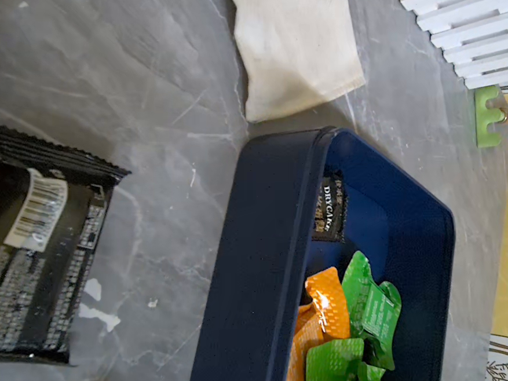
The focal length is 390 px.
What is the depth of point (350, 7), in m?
0.304
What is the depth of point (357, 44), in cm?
31.2
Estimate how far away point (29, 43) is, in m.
0.150
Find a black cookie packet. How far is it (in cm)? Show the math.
Pixel: (331, 207)
Edge pixels: (327, 241), (334, 172)
Size in pixels = sqrt((334 - 327)**2 + (241 - 172)**2) = 69 px
Physical size ~ 4.2 cm
Depth = focal length * physical size / size in pixels = 390 * 4.2 / 69 = 23.7 cm
